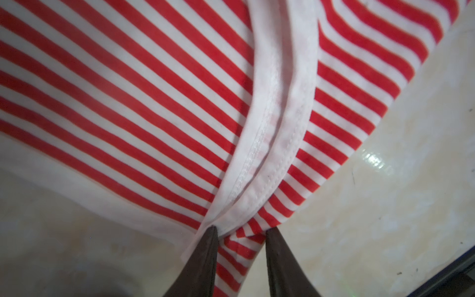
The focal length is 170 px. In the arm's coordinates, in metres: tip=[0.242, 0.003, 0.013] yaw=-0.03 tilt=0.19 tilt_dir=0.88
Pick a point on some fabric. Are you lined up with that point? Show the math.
Fabric: pixel (185, 113)
Where the gripper would land: (238, 238)
Error right in the picture ≈ -0.024 m
Error up in the picture ≈ 0.066 m
Picture right, in the arm's axes = (cos(yaw), sin(yaw)) = (cos(-0.03), sin(-0.03)) = (1.000, -0.030)
Picture up, in the arm's axes = (-sin(yaw), cos(yaw)) = (0.030, 1.000)
Move = error right × picture right + error up × picture up = -0.024 × (1.000, -0.030) + 0.066 × (0.030, 1.000) = (-0.022, 0.067) m
New position = tip + move = (0.242, 0.003) + (-0.022, 0.067) = (0.220, 0.070) m
Length of the move = √((-0.022)² + 0.067²) = 0.071 m
Lined up (within 0.02 m)? 0.071 ≥ 0.02, so no
